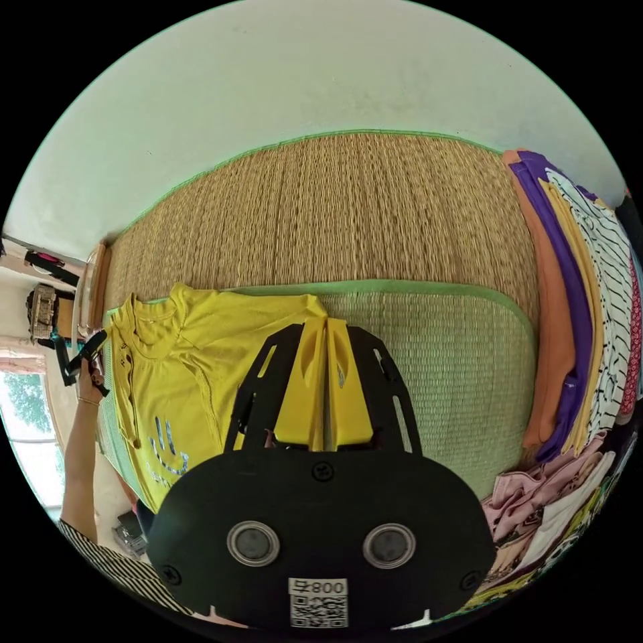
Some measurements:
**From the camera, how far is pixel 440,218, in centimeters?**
Looks like 18.9 centimeters.

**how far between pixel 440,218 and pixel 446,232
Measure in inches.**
Looks like 0.8 inches.

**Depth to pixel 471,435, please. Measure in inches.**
I'd estimate 6.3 inches.

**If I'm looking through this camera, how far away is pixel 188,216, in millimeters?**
Pixel 188,216 sits about 281 millimeters away.

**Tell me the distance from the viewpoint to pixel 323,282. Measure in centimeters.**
Roughly 21.1 centimeters.

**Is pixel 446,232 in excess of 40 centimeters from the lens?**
No.

